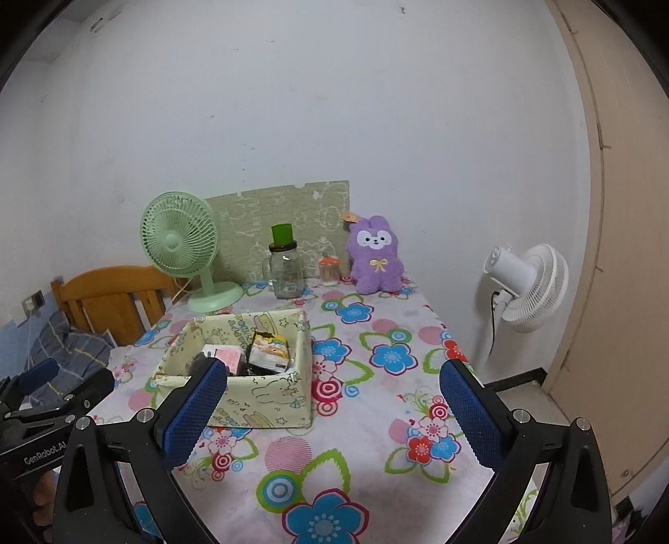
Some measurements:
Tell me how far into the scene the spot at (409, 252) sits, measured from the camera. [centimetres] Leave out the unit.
77.2
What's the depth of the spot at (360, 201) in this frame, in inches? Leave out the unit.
28.1
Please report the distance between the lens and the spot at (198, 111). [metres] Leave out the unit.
0.574
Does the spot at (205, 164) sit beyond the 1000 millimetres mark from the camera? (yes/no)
no
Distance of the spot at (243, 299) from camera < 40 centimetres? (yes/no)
no
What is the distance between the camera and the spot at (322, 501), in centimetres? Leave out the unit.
20.0
